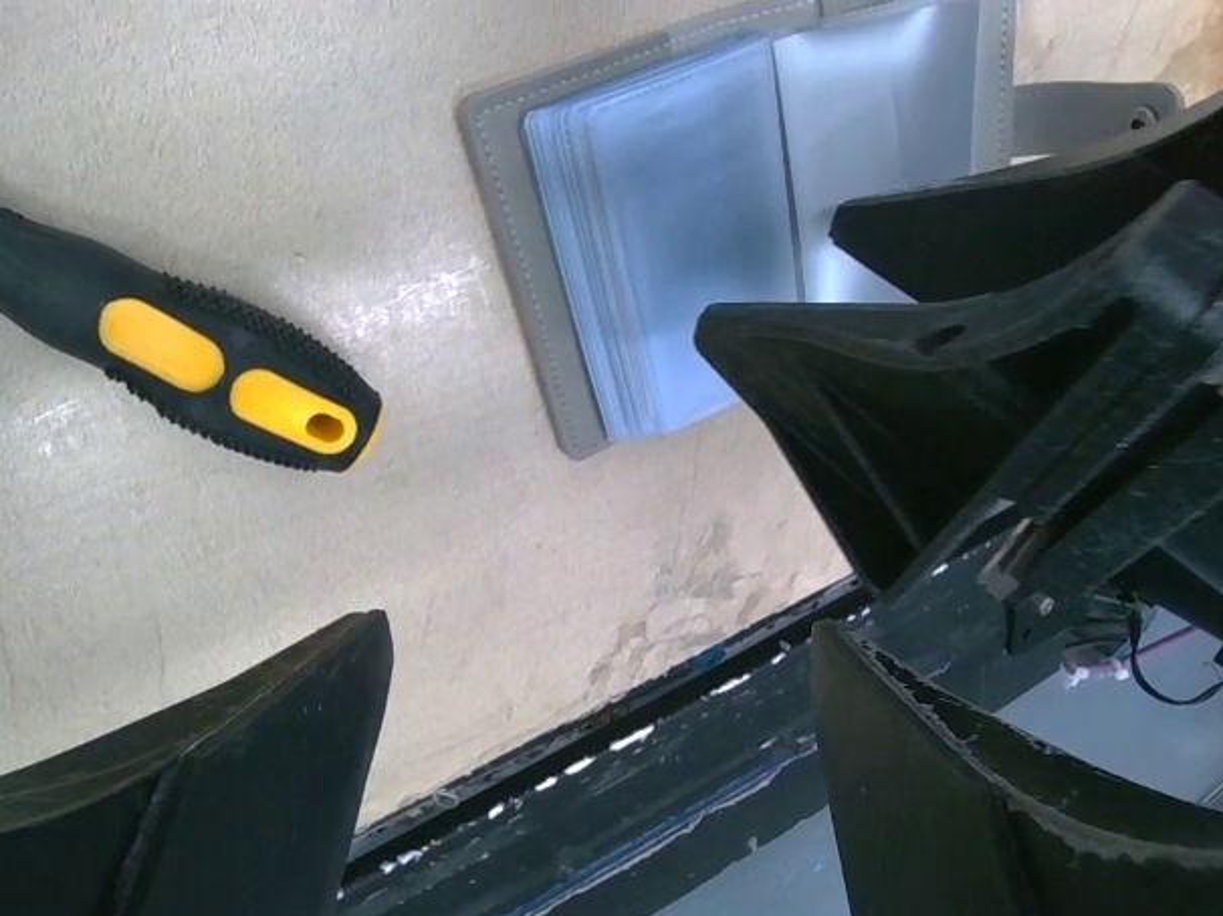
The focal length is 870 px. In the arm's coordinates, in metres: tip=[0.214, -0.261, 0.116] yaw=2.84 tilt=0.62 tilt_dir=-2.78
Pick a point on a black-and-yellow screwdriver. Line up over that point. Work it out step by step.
Black-and-yellow screwdriver: pixel (241, 378)
Spot straight below the gripper: (409, 419)
Offset right in the image: about -0.041 m
Offset up in the image: about 0.028 m
Image right, in the arm's axes = (cos(yaw), sin(yaw)) = (cos(2.84), sin(2.84)) = (-0.955, 0.297)
Image up, in the arm's axes = (-sin(yaw), cos(yaw)) = (-0.297, -0.955)
Move = offset right * image right + offset up * image up = -0.041 * (-0.955, 0.297) + 0.028 * (-0.297, -0.955) = (0.031, -0.039) m
Goal = tip + move = (0.214, -0.261) + (0.031, -0.039) = (0.245, -0.300) m
Length of the move = sqrt(0.031^2 + (-0.039)^2) = 0.050 m
Lined up to begin with (within 0.02 m)? 0.050 >= 0.02, so no
